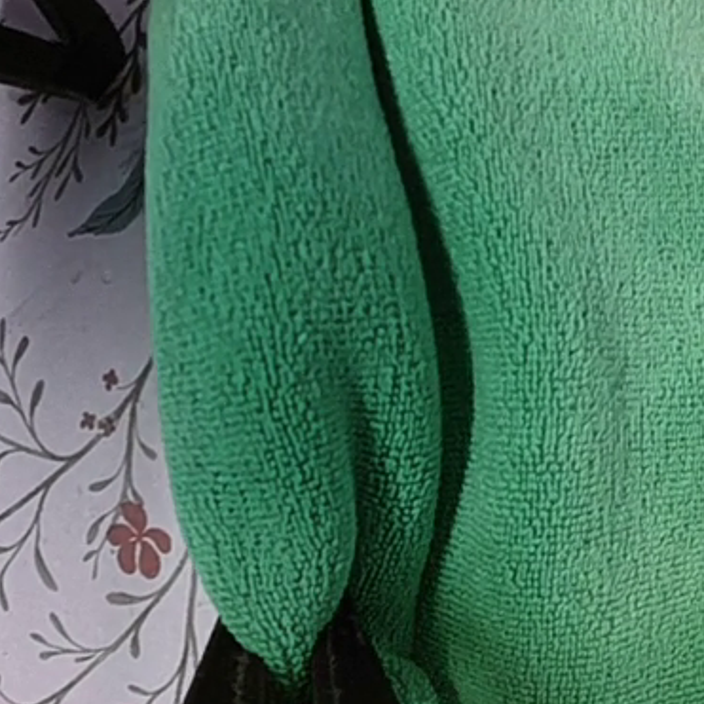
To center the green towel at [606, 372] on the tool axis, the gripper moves 46 mm to the right and 39 mm up.
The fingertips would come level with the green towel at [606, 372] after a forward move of 9 mm.
